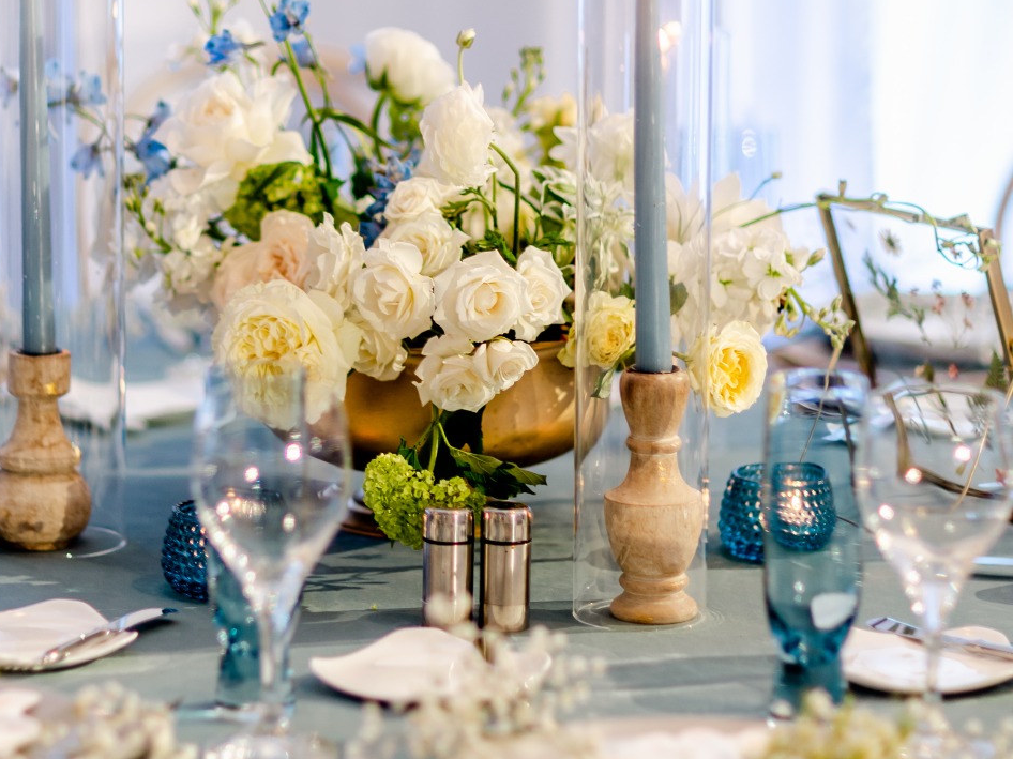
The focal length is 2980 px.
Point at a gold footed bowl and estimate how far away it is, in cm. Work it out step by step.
Pixel: (503, 420)
Edge pixels: (349, 418), (605, 410)
Span in pixels = √((605 − 349)² + (418 − 410)²) = 256 px
Real span ≈ 15.6 cm
Distance from the camera = focal length × real span ÷ span in pixels = 2980 × 15.6 ÷ 256 = 181.6 cm
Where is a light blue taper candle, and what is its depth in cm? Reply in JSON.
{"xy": [649, 163], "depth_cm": 168.8}
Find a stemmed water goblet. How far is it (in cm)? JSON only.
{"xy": [270, 516], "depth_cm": 151.5}
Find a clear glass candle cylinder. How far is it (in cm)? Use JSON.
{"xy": [667, 103], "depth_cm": 171.4}
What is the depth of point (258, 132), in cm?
191.5
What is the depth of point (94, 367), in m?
1.886
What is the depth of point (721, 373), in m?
1.755
